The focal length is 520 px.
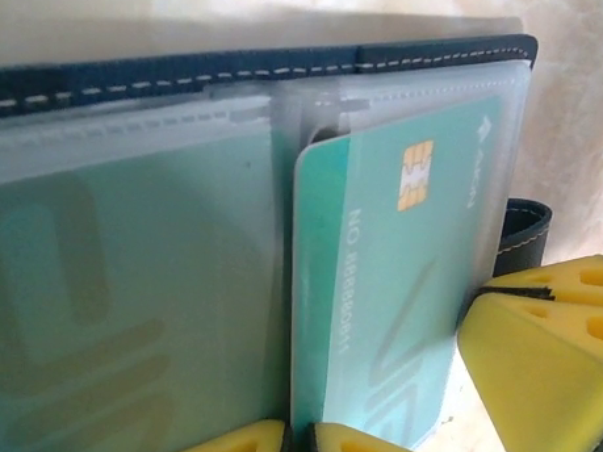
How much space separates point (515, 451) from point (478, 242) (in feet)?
0.143

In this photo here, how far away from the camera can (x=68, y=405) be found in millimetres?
59

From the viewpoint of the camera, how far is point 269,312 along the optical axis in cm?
7.8

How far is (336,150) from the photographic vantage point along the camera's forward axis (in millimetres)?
71

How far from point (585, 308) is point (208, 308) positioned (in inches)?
3.15

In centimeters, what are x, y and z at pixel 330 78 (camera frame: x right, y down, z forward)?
(0.4, -2.2, 7.9)

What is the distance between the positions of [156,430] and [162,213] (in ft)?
0.105

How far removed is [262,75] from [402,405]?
7.8 centimetres

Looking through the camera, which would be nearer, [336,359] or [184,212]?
[184,212]

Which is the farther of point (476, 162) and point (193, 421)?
point (476, 162)

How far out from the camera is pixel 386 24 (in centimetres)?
8.9

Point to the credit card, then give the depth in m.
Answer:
[397, 267], 0.092 m

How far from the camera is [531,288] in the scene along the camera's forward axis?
0.117 metres

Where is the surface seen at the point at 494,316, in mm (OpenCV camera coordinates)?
(41, 19, 110)

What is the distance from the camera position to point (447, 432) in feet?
0.569

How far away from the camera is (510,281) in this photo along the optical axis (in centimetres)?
12.1

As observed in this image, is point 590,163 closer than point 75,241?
No

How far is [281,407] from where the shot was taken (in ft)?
0.289

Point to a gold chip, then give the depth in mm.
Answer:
(417, 175), 87 mm
